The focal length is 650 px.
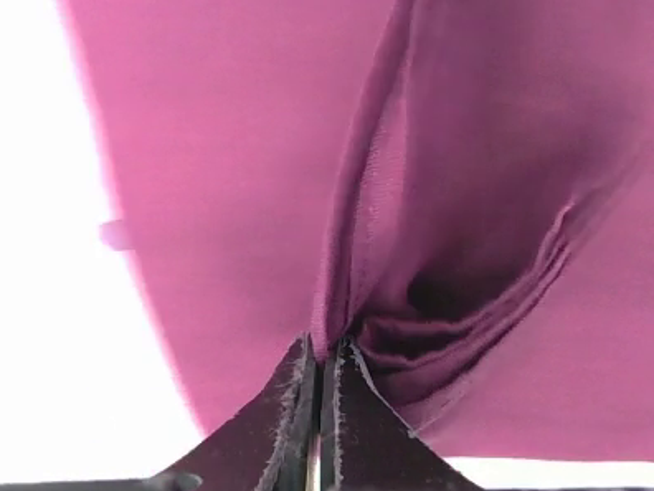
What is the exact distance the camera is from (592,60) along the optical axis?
149 mm

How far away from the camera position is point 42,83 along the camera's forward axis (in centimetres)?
20.6

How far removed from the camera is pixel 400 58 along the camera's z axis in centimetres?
15.7

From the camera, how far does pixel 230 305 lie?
0.192 m

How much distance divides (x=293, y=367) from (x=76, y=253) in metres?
0.133

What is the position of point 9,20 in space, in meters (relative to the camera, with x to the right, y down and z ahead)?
(-0.098, -0.069, 0.201)

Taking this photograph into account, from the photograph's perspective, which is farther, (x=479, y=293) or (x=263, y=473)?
(x=479, y=293)

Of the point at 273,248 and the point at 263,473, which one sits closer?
the point at 263,473

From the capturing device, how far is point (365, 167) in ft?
0.544

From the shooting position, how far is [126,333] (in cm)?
23.1

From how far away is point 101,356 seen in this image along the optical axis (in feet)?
0.781

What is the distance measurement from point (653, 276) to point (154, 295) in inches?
5.56

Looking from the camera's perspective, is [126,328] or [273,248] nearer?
[273,248]

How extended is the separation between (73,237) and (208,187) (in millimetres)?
70

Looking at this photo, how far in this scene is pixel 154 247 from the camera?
19.1 centimetres

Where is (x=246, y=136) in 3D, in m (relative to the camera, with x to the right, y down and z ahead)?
(-0.021, -0.029, 0.173)

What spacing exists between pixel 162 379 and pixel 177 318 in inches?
1.77
